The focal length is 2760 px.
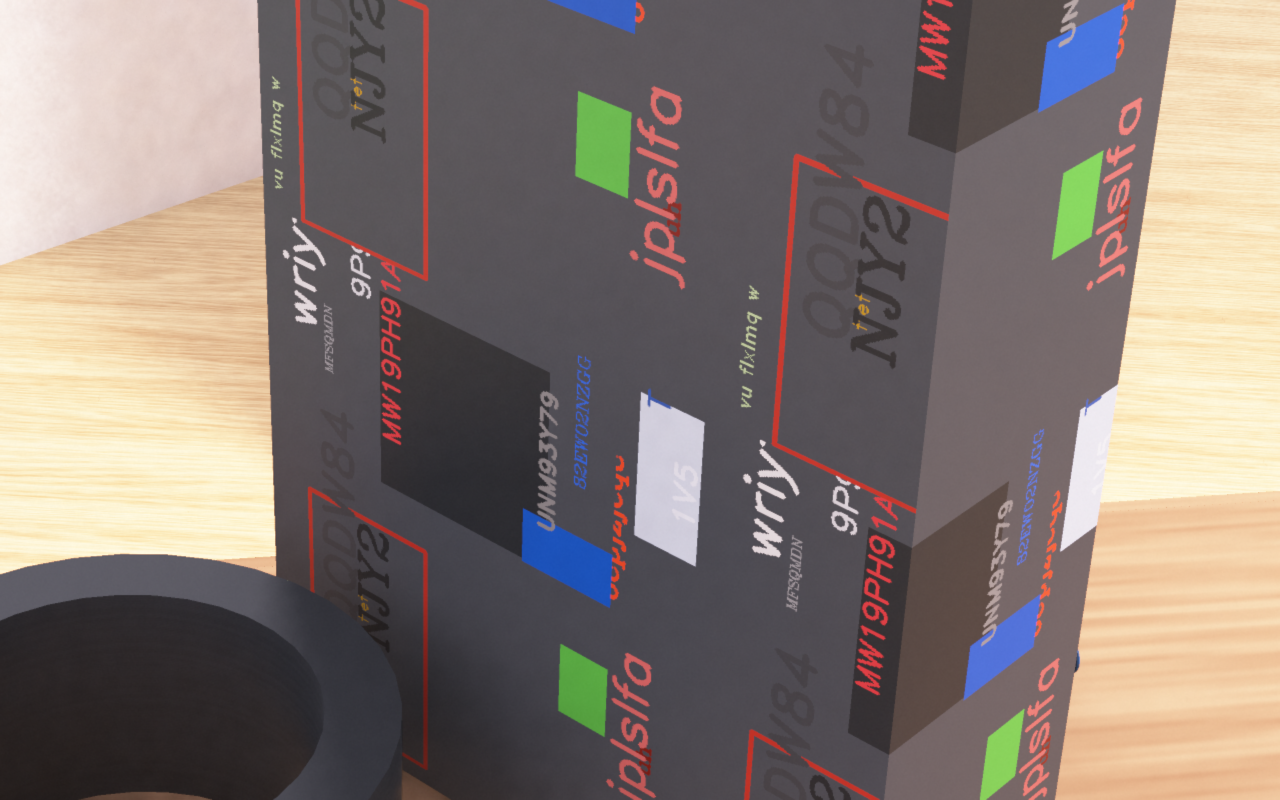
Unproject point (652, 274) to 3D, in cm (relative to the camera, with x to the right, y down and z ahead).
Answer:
(0.2, -2.1, 45.6)

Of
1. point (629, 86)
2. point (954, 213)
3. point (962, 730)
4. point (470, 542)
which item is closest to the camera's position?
point (954, 213)

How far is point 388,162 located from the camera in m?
0.490

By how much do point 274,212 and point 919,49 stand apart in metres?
0.160

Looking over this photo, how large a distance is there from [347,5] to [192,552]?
2.749 metres

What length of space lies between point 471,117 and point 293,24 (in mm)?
44

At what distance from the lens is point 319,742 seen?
0.489m

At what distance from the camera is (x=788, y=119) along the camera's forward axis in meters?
0.423

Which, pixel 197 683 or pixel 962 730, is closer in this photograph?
pixel 962 730

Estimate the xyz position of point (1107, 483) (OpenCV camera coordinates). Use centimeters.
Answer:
(57.4, 10.2, 338.7)

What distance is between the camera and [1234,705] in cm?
58.9

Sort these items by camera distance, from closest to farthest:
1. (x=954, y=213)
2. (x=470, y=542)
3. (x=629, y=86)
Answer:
(x=954, y=213)
(x=629, y=86)
(x=470, y=542)

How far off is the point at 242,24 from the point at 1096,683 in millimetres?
3389

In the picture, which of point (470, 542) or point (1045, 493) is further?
point (470, 542)

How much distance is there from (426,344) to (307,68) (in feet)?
0.177

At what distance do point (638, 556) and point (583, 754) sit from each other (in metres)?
0.051

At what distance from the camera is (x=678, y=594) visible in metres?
0.482

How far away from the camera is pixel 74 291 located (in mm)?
3692

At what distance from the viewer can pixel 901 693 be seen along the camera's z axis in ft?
1.497

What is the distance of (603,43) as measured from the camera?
0.443 meters

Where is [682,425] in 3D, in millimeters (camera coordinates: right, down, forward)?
(7, 4, 465)

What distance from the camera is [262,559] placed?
621mm

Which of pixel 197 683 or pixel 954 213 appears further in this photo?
pixel 197 683
